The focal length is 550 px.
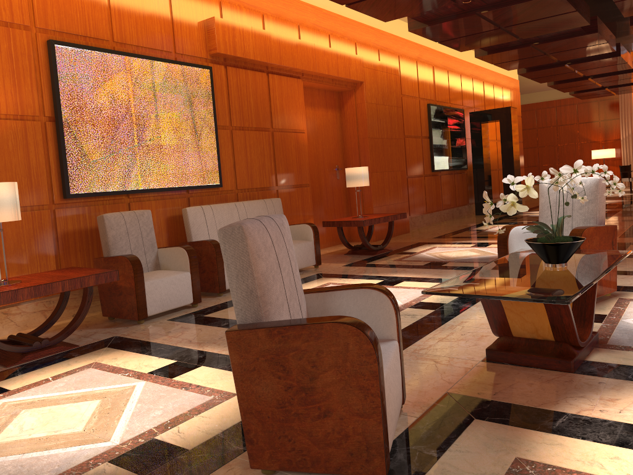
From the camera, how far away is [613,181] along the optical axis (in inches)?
124

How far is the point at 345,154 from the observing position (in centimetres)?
963

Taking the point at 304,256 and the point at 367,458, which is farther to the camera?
the point at 304,256

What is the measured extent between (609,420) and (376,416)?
43.9 inches

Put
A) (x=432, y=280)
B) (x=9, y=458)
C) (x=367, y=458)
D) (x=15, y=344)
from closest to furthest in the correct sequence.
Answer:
(x=367, y=458), (x=9, y=458), (x=15, y=344), (x=432, y=280)

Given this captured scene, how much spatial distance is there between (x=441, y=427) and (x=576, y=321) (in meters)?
1.38

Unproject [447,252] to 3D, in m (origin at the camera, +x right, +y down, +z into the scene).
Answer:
(1.81, 0.50, 7.58)

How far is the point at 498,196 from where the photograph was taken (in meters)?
15.3

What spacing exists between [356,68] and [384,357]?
24.6 feet

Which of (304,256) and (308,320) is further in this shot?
(304,256)

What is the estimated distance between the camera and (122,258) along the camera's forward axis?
4.69m

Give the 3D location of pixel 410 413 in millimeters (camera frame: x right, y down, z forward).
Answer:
(433, 914, 2531)

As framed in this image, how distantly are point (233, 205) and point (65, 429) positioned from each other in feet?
13.2

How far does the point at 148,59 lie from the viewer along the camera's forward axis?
5848mm

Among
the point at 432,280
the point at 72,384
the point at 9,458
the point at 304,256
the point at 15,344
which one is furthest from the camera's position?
the point at 304,256

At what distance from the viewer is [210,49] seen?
661 centimetres

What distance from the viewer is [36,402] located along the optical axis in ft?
10.0

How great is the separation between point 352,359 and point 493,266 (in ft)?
5.80

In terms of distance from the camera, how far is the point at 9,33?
15.6ft

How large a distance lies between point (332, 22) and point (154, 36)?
3.72 m

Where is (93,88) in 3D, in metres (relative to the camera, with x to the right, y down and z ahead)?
(-2.17, -1.23, 5.32)

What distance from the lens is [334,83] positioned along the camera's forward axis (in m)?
8.87
